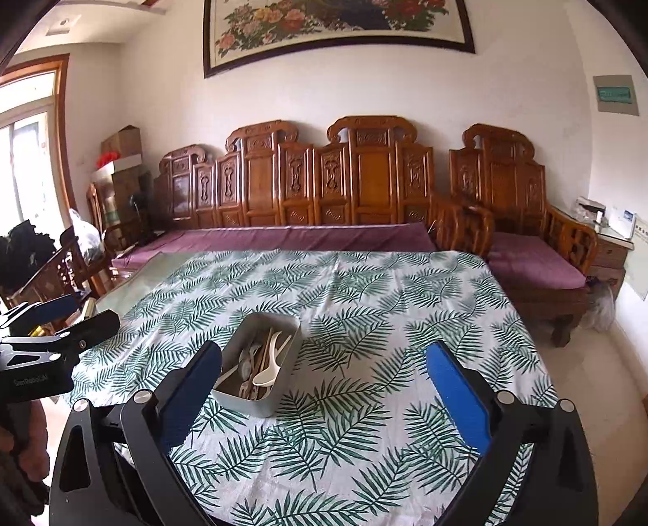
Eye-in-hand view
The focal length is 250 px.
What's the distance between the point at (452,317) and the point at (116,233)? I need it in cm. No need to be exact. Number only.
207
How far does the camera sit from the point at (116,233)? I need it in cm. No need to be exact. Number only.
141
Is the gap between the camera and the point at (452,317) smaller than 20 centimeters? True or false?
false
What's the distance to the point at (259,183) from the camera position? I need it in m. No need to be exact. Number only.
1.53
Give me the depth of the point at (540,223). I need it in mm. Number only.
1151
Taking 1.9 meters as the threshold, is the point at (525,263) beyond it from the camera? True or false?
false
